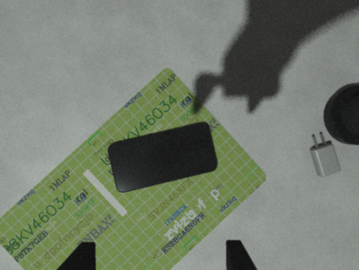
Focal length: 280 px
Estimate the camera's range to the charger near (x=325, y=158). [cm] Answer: 41.4
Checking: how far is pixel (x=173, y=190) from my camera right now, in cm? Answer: 42.2
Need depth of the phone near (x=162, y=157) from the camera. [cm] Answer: 41.3
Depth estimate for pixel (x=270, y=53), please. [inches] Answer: 16.9
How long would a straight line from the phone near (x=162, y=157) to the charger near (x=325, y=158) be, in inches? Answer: 9.6
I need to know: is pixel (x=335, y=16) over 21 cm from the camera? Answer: Yes.
